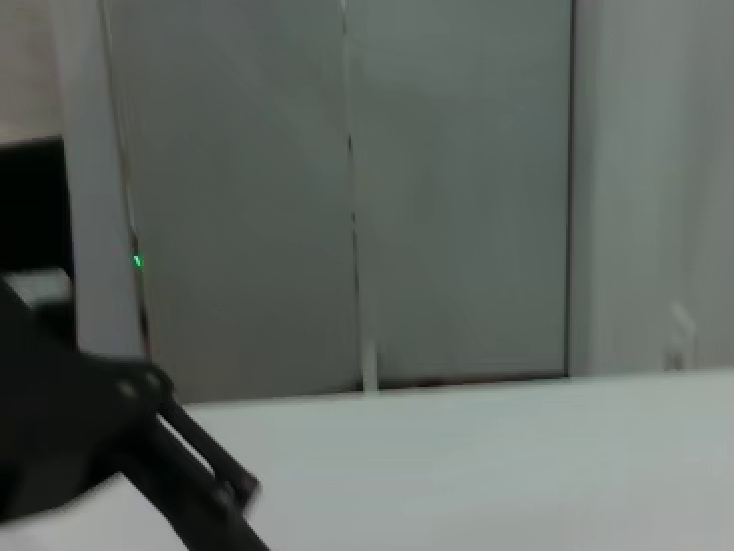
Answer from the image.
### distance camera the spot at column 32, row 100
about 1.22 m

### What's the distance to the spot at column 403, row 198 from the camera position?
about 2.10 m

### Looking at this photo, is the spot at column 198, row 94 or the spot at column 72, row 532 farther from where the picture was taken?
the spot at column 198, row 94

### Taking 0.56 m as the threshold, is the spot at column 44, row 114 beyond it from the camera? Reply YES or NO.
YES

